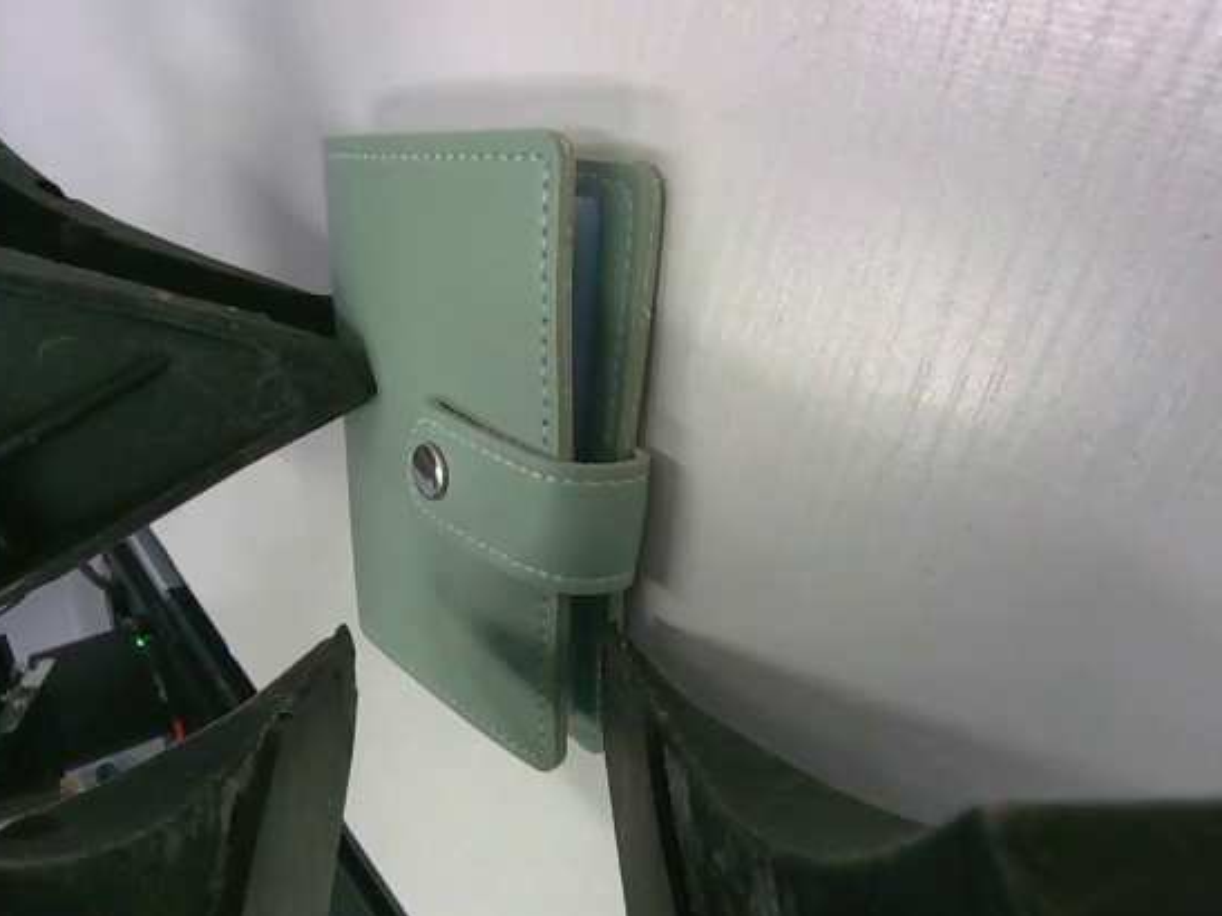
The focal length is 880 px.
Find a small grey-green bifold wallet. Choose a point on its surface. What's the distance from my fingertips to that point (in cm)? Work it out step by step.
Where the fingertips would meet: at (477, 657), depth ≈ 14.9 cm
Small grey-green bifold wallet: at (494, 255), depth ≈ 12.8 cm
Ahead = object depth − fingertip depth = 12.8 − 14.9 = -2.1 cm
Right of the fingertips ≈ 0.3 cm
Down from the fingertips ≈ -6.1 cm
Straight-line distance = √(ahead² + right² + down²) = √((-2.1)² + 0.3² + (-6.1)²) = 6.5 cm
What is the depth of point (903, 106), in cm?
9.4
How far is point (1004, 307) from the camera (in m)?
0.091
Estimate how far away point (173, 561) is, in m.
0.414
